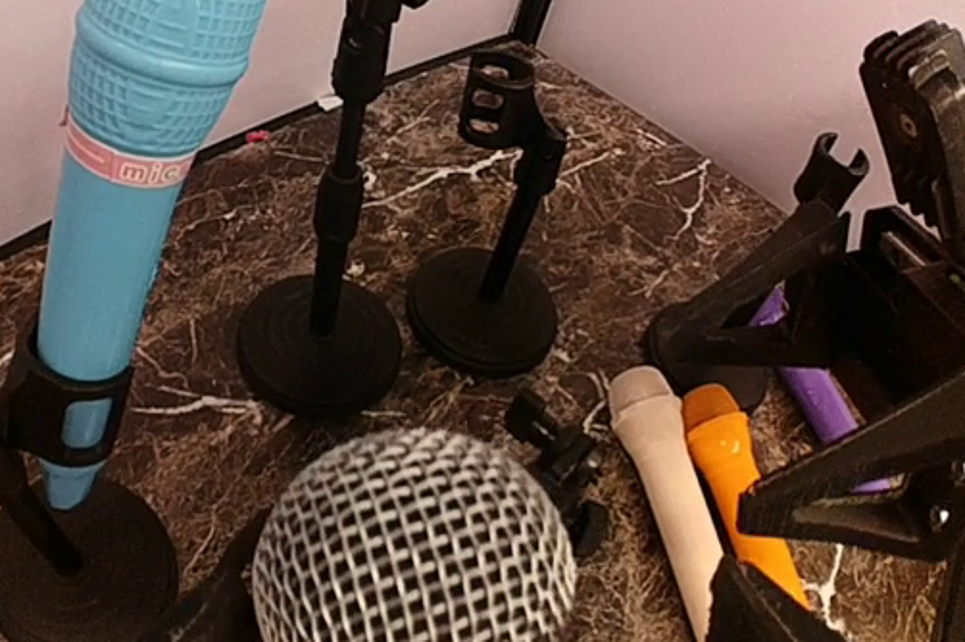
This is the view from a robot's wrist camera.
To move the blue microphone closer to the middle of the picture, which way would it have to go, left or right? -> Right.
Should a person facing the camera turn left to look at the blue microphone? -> No.
